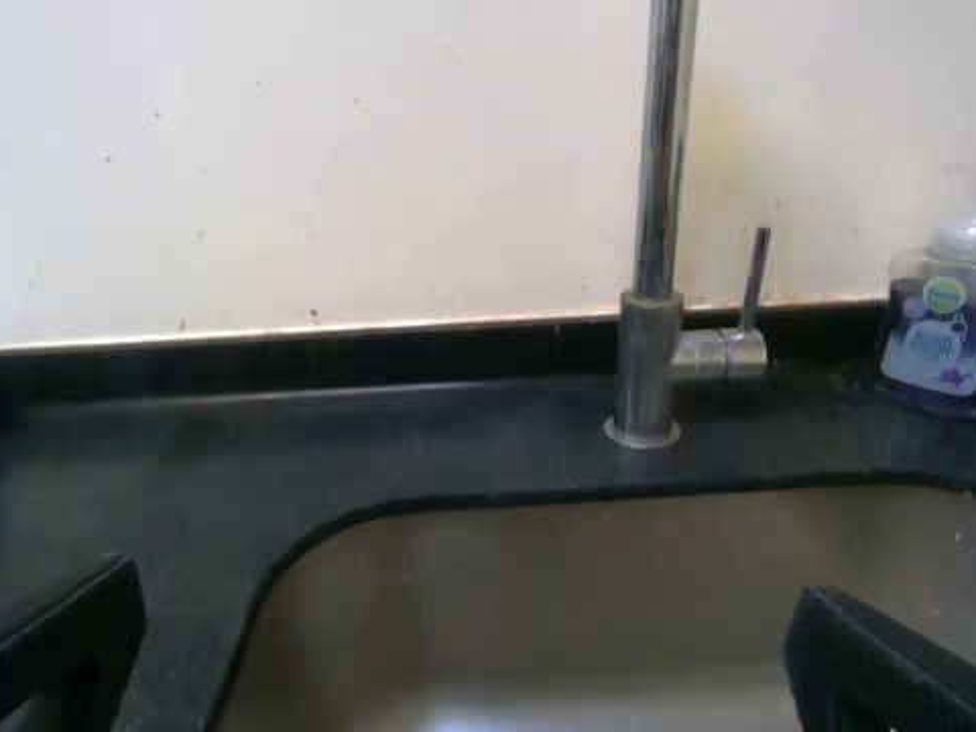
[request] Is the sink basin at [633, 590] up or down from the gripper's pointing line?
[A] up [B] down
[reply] [B]
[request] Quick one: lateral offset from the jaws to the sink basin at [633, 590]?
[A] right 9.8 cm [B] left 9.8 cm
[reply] [A]
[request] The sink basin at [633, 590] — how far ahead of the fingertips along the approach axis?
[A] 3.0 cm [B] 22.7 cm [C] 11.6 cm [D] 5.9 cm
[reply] [B]
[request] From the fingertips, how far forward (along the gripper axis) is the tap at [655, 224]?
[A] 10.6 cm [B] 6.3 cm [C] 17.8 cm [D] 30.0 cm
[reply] [D]
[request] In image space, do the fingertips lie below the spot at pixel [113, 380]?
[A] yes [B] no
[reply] [A]
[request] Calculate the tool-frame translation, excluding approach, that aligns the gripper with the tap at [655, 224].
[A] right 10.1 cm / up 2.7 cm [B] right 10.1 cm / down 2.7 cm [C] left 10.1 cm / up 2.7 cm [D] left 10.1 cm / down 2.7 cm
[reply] [B]
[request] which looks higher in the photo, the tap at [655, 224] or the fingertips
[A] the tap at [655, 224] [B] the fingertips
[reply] [A]
